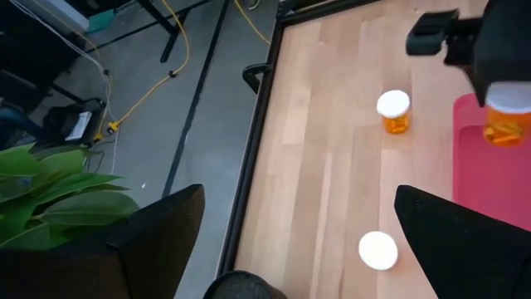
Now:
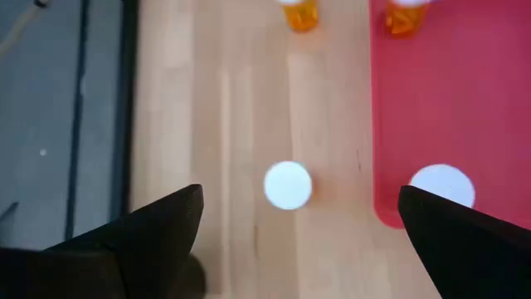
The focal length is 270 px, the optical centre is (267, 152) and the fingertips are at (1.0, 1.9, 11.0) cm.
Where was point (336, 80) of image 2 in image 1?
[421, 173]
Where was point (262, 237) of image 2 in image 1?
[347, 290]
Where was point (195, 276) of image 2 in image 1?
out of view
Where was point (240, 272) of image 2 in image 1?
out of view
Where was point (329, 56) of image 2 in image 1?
[417, 153]
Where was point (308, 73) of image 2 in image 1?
[397, 164]
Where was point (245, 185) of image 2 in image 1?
[335, 244]
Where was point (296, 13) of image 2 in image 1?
[391, 120]
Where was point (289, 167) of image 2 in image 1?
[381, 236]
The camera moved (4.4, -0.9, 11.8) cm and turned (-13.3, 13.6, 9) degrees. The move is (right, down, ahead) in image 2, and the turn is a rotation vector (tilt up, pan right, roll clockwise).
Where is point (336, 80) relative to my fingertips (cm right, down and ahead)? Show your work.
Match in image 1: (421, 173)
Lens distortion: small, but there's too little parallax to triangulate reliably
Depth by eye ≈ 31.9 cm
Right of the camera = (x - centre x) · depth / focal length = (336 - 267) · 31.9 / 270 = 8.2 cm
Down from the camera = (y - centre y) · depth / focal length = (80 - 152) · 31.9 / 270 = -8.5 cm
From the fingertips = (right, down, depth) - fingertips = (8.2, -8.5, 31.9) - (1.0, 1.9, 11.0) = (7.2, -10.4, 20.9) cm
Between the fingers? no
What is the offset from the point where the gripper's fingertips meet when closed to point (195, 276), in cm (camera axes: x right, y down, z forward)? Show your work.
Match in image 1: out of view, so can't triangulate
Depth by eye ≈ 30.6 cm
Right of the camera ≈ -8.3 cm
Down from the camera ≈ 14.3 cm
From the fingertips = (right, down, depth) - fingertips = (-8.3, 14.3, 30.6) - (1.0, 1.9, 11.0) = (-9.3, 12.4, 19.6) cm
Between the fingers? no
